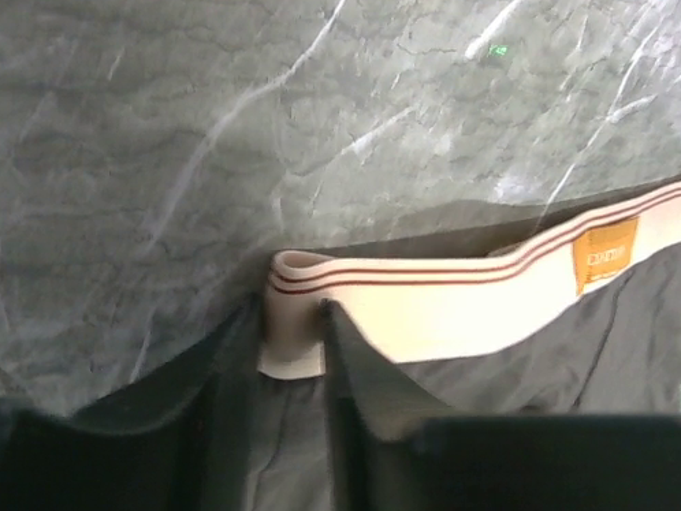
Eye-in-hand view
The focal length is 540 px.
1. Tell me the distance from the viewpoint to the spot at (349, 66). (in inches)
5.3 inches
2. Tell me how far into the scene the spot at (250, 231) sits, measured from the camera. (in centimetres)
14.0 centimetres
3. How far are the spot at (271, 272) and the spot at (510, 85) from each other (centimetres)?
9.5 centimetres
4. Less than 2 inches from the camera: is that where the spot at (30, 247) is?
no
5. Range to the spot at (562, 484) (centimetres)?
3.2 centimetres
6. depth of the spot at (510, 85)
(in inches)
6.7 inches
